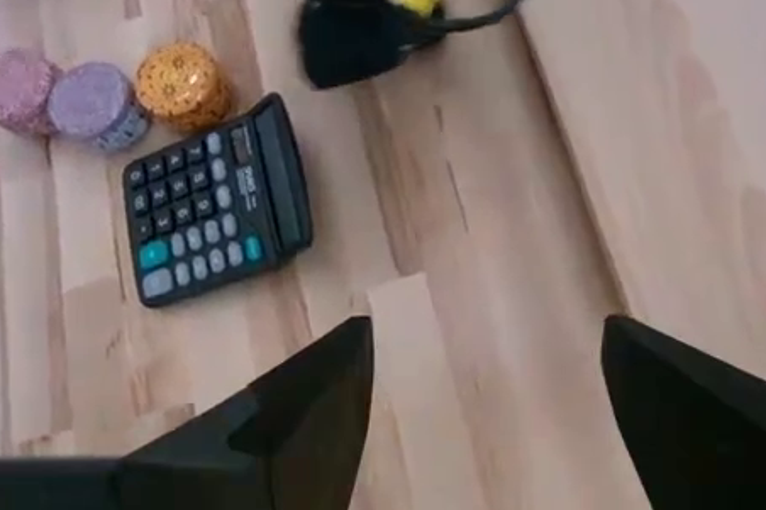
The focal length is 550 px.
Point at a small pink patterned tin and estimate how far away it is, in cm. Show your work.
Position in the image: (14, 83)
Edges: (10, 129), (19, 50)
Size in the image = sqrt((19 - 10)^2 + (129 - 50)^2) = 80 px
Actual size: about 6.2 cm
Distance = focal length * actual size / size in the image = 550 * 6.2 / 80 = 42.6 cm
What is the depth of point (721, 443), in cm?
7.0
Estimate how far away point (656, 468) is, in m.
0.09
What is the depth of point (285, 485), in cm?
6.1
